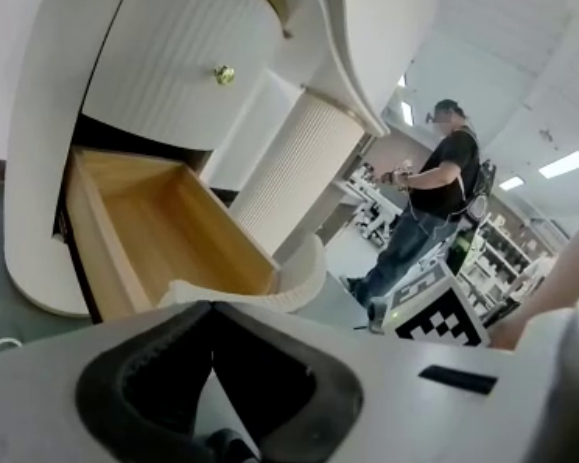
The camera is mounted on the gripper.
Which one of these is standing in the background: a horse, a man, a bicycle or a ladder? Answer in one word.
Man
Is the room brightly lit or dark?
The room is brightly lit, with glowing light panels on the ceiling.
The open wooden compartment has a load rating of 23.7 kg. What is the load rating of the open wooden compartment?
23.7 kg
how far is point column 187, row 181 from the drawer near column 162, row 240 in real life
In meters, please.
about 0.121 m
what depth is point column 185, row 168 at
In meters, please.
about 0.396 m
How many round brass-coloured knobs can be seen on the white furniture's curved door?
One
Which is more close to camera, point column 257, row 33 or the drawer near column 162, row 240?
point column 257, row 33
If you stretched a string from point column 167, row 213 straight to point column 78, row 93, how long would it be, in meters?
about 0.277 m
